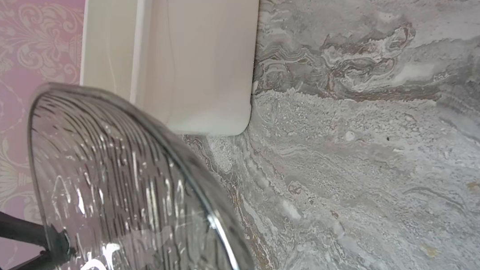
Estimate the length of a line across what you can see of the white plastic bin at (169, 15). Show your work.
Physical size ≈ 26.9 cm
Endpoints: (85, 9), (257, 22)
Size in pixels = sqrt((257 - 85)^2 + (22 - 9)^2) = 172 px
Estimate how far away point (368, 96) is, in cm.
31.2
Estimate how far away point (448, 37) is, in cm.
26.0
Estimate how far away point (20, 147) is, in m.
0.62
